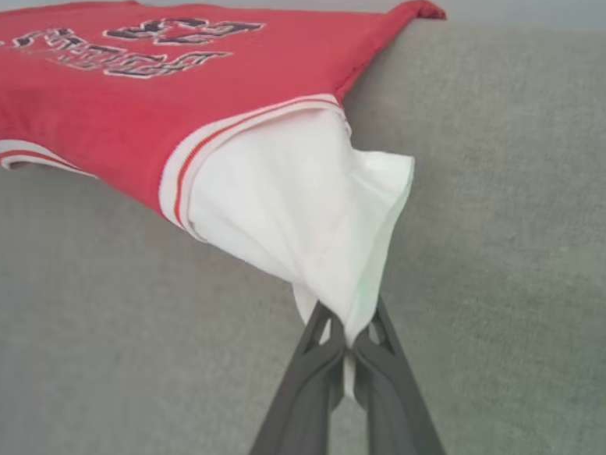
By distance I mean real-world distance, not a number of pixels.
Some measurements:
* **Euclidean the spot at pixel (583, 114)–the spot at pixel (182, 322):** 26.2 cm
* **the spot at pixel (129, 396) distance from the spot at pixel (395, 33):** 28.4 cm
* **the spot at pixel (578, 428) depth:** 15.5 cm
